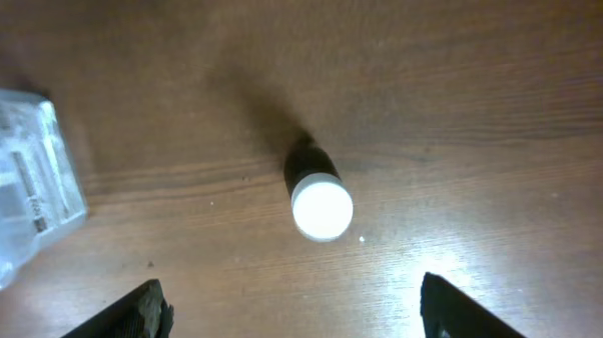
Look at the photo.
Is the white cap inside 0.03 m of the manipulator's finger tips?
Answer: no
